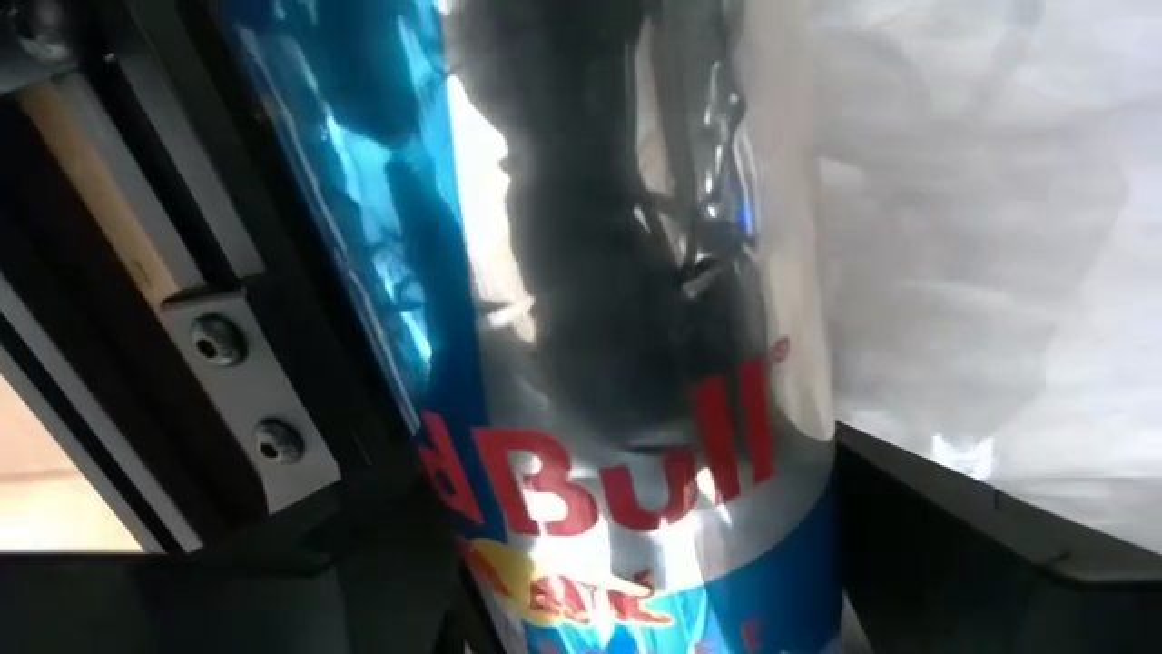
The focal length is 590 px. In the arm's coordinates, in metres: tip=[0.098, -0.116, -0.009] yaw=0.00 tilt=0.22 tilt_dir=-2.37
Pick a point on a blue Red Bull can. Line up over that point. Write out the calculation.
Blue Red Bull can: pixel (547, 148)
Where the gripper would land: (640, 434)
Offset right in the picture ≈ -0.009 m
Offset up in the picture ≈ 0.058 m
Picture right, in the arm's axes = (cos(yaw), sin(yaw)) = (cos(0.00), sin(0.00)) = (1.000, 0.000)
Picture up, in the arm's axes = (-sin(yaw), cos(yaw)) = (0.000, 1.000)
Move = offset right · picture right + offset up · picture up = -0.009 · (1.000, 0.000) + 0.058 · (0.000, 1.000) = (-0.009, 0.058) m
Goal = tip + move = (0.098, -0.116) + (-0.009, 0.058) = (0.089, -0.058) m
Distance to move = √((-0.009)² + 0.058²) = 0.059 m
Lined up already (within 0.02 m)? 0.059 ≥ 0.02, so no
